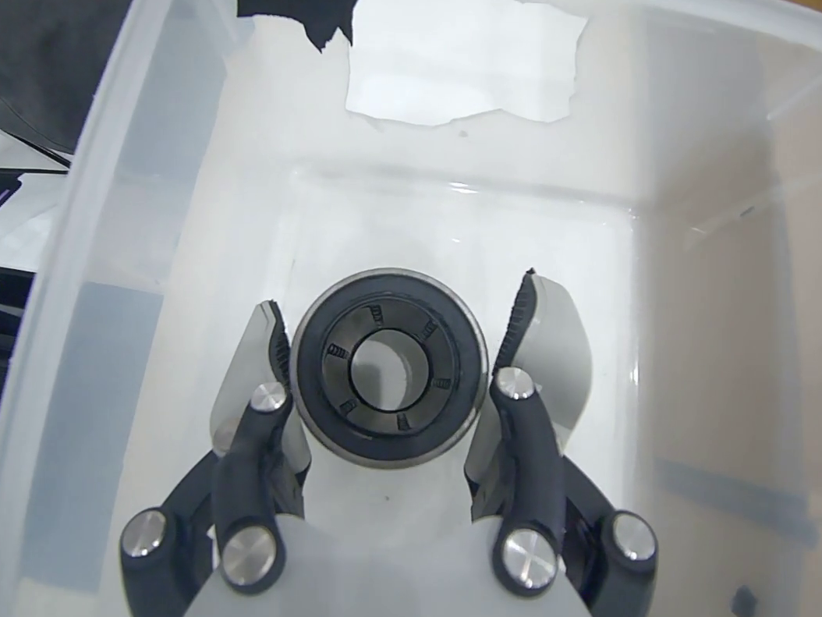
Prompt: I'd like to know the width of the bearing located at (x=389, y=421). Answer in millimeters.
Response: 51

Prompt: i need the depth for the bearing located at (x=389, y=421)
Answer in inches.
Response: 3.8

